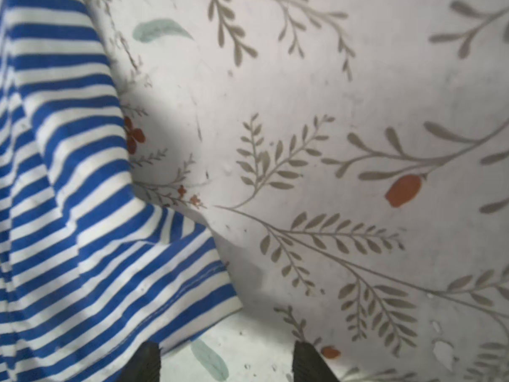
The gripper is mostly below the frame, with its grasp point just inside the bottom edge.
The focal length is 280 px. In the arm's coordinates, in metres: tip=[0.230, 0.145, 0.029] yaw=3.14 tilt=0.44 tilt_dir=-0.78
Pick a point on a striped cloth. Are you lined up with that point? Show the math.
Striped cloth: at (40, 271)
Going straight down, the gripper lands at: (244, 324)
Offset right in the picture ≈ -0.090 m
Offset up in the picture ≈ 0.015 m
Picture right, in the arm's axes = (cos(yaw), sin(yaw)) = (cos(3.14), sin(3.14)) = (-1.000, 0.002)
Picture up, in the arm's axes = (-sin(yaw), cos(yaw)) = (-0.002, -1.000)
Move = offset right × picture right + offset up × picture up = -0.090 × (-1.000, 0.002) + 0.015 × (-0.002, -1.000) = (0.090, -0.015) m
Target = tip + move = (0.230, 0.145) + (0.090, -0.015) = (0.320, 0.130) m
Distance to move = √(0.090² + (-0.015)²) = 0.091 m
Lined up (within 0.02 m)? 0.091 ≥ 0.02, so no
